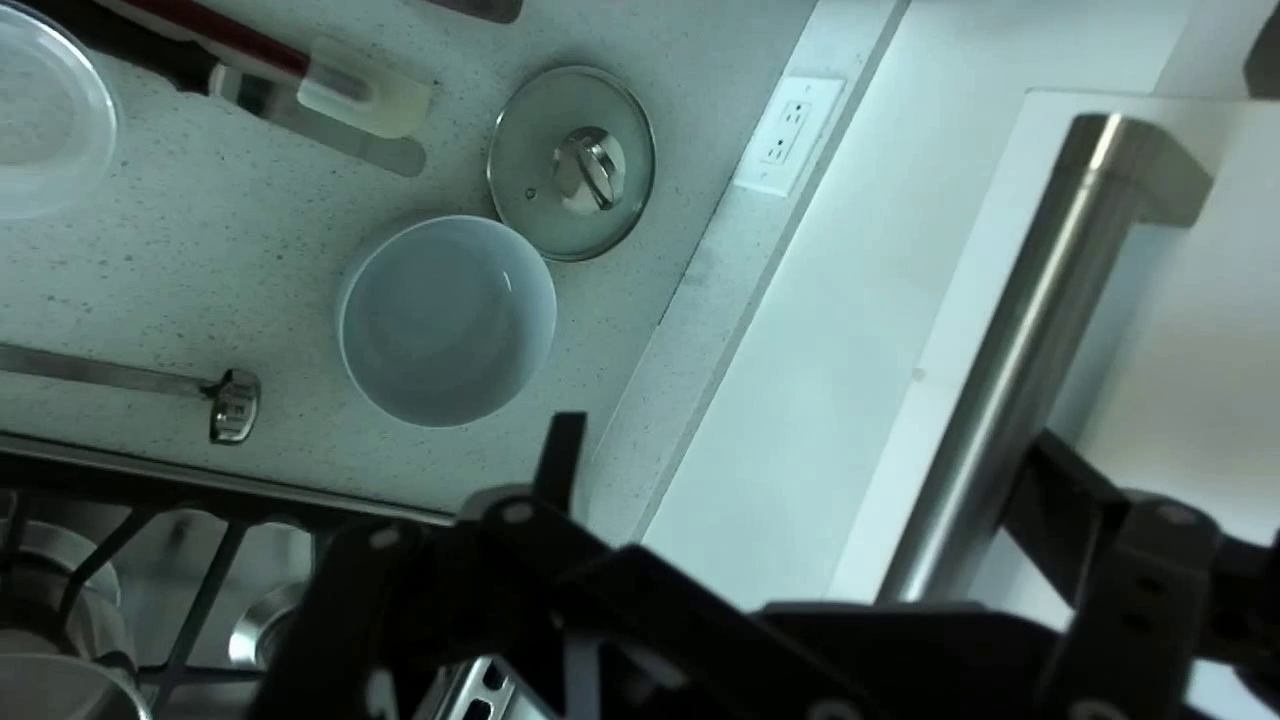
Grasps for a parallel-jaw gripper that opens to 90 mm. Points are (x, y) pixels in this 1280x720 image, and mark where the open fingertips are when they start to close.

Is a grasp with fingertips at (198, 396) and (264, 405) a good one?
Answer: Yes

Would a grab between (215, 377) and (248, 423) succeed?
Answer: No

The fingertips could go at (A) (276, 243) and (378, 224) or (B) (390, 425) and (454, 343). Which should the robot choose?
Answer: B

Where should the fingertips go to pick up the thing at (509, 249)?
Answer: [[323, 359], [425, 329]]

